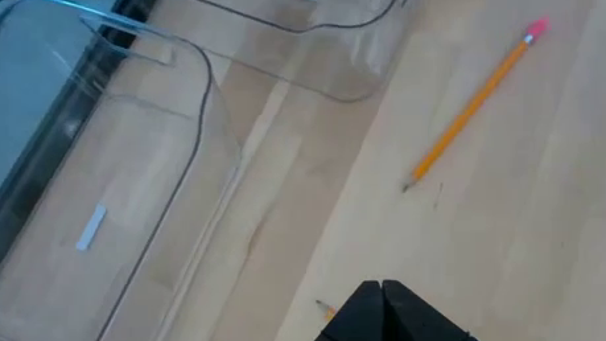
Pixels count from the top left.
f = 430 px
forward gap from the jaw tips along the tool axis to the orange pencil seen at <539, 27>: 0.321 m
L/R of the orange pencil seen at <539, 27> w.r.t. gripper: right
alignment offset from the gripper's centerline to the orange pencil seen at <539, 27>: right by 0.165 m, up by 0.097 m
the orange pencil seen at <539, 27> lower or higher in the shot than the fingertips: higher
